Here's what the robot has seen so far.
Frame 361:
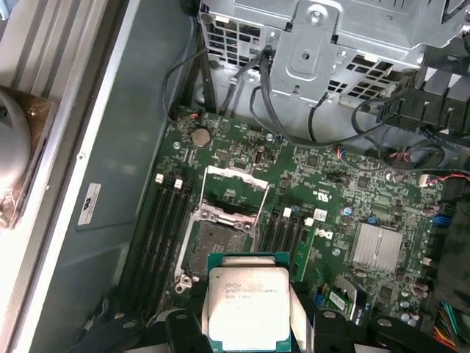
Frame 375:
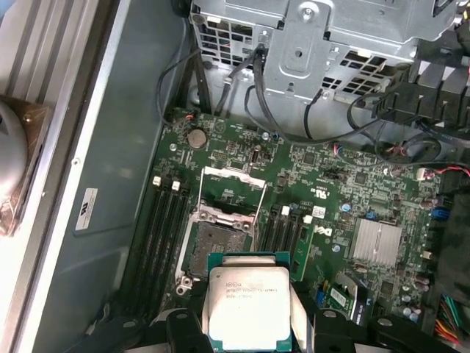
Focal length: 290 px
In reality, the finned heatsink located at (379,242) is 46 mm wide.
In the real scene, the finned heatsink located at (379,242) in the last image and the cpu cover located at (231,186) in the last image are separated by 163 mm, point to point.
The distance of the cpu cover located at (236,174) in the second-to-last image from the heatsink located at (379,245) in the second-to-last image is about 165 mm.
